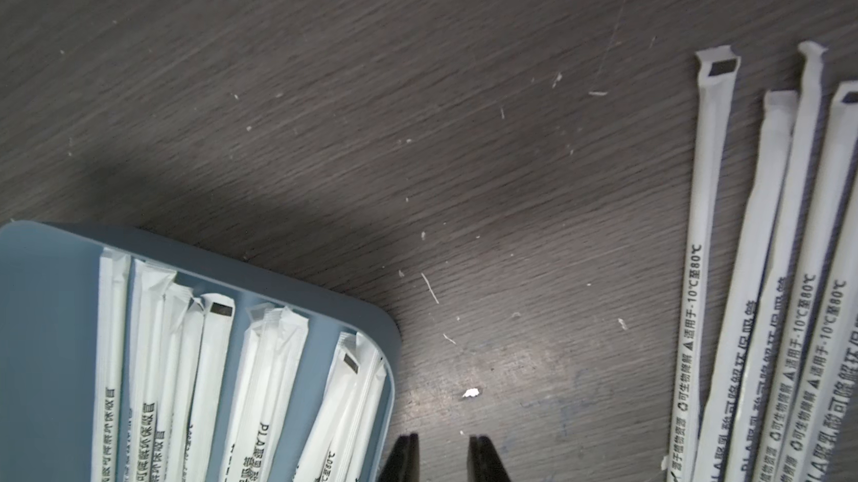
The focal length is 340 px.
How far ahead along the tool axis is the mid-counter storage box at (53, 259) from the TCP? 81 millimeters
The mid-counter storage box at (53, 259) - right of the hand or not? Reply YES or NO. NO
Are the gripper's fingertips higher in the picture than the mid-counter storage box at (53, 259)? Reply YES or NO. NO
